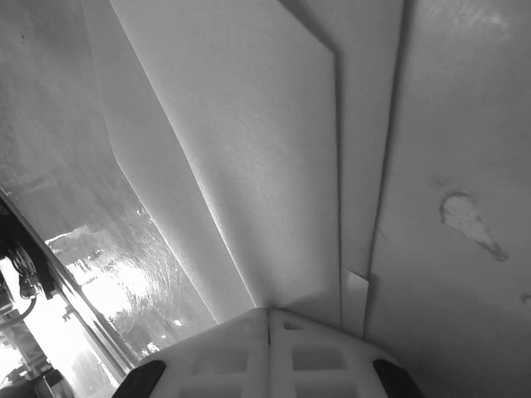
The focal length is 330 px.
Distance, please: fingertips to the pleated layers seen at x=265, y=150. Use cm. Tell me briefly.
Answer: That's about 5.3 cm.
